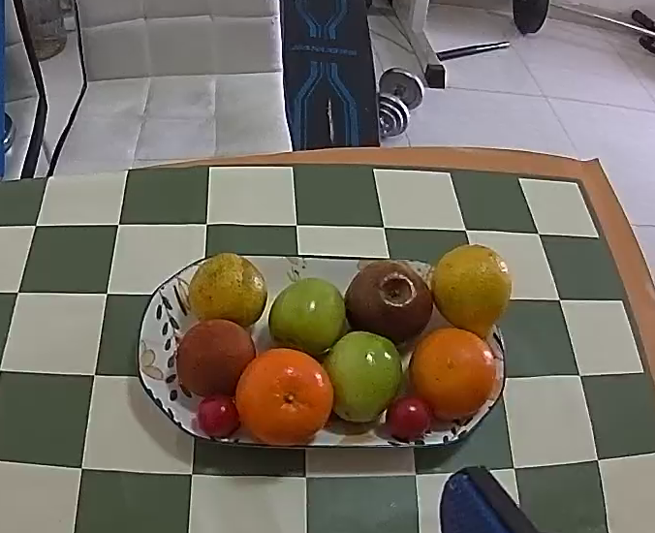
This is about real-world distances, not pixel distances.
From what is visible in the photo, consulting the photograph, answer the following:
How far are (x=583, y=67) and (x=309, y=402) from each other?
92.35 inches

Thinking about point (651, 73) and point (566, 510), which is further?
point (651, 73)

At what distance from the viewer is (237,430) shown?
392 mm

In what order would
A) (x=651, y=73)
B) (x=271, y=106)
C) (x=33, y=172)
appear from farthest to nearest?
(x=651, y=73) → (x=271, y=106) → (x=33, y=172)

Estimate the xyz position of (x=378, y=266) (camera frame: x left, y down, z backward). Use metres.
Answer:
(-0.039, -0.001, -0.449)

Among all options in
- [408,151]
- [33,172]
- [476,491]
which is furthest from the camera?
[33,172]

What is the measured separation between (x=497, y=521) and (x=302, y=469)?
1.089 feet

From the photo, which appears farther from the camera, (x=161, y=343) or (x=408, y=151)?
(x=408, y=151)

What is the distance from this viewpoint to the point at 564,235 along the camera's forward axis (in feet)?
1.907

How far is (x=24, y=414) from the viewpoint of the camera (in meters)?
0.402

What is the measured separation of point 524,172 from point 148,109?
2.457ft

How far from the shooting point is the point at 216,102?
1113mm

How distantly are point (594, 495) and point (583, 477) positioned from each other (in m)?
0.018

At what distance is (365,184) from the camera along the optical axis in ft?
1.914

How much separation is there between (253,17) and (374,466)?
92.8cm

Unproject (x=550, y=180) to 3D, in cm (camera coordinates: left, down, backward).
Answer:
(-25.2, -9.5, -62.7)

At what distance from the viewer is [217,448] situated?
1.347 ft

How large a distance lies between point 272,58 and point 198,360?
2.951ft

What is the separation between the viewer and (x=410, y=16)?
208.9 cm

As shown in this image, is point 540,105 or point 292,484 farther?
point 540,105

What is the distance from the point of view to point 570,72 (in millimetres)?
2185

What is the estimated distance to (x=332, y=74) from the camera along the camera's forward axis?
1.654 meters

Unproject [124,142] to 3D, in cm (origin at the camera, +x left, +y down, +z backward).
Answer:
(36.2, -22.9, -102.1)
